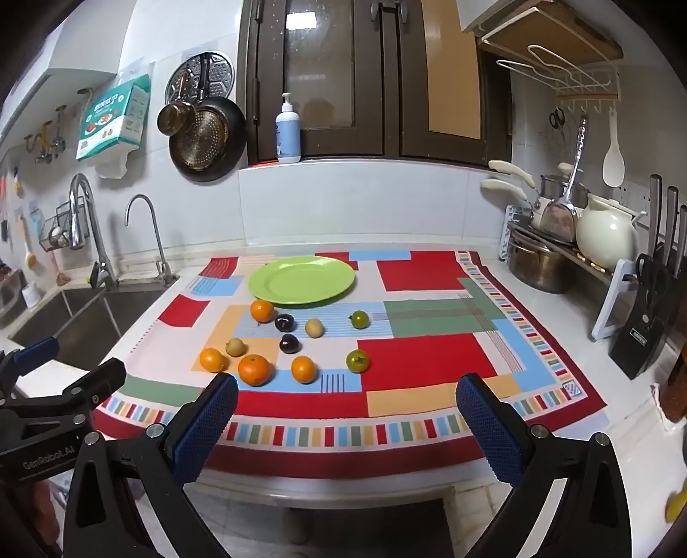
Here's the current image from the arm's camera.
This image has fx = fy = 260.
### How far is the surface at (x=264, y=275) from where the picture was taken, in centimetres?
55.4 centimetres

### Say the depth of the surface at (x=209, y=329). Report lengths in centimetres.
40.4 centimetres

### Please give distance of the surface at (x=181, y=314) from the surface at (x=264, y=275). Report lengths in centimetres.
19.9 centimetres

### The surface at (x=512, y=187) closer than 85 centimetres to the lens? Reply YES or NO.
YES

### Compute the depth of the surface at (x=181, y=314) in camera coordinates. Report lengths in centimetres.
43.5 centimetres

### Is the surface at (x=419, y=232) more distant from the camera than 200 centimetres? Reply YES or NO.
NO

